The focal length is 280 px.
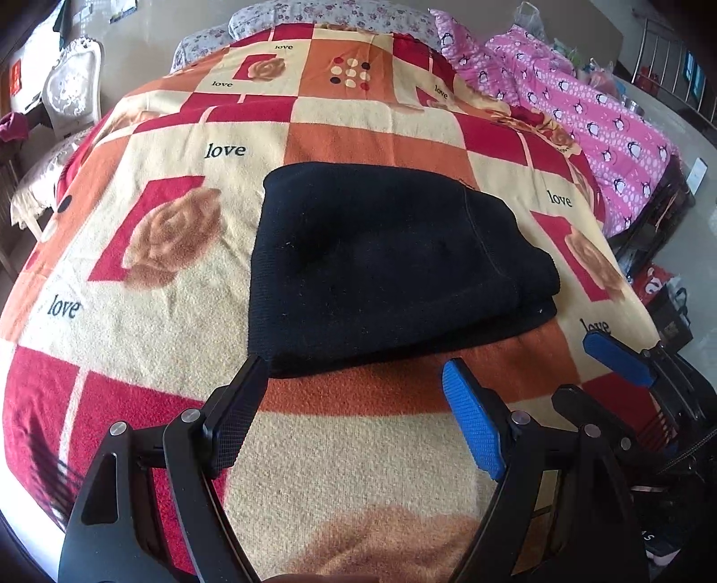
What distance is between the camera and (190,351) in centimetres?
15.2

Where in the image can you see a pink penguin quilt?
(595, 121)

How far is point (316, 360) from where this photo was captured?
0.438 ft

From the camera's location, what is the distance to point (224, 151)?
0.28 m

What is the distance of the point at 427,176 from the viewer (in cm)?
19.5

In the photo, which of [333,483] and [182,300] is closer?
[333,483]

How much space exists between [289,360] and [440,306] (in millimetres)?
81

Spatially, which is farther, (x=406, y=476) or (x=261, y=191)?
(x=261, y=191)

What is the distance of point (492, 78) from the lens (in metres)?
0.75

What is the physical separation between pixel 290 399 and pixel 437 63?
1043 mm

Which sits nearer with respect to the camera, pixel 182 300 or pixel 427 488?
pixel 427 488

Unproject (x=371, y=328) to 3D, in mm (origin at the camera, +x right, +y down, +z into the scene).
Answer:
(8, 17, 133)

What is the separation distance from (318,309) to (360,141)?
0.27 m

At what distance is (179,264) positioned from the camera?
19.1cm

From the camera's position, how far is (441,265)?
0.524ft

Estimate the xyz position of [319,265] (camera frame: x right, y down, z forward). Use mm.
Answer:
(-20, -16, 152)

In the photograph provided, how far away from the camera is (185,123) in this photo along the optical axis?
285 millimetres

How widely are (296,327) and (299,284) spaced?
24mm
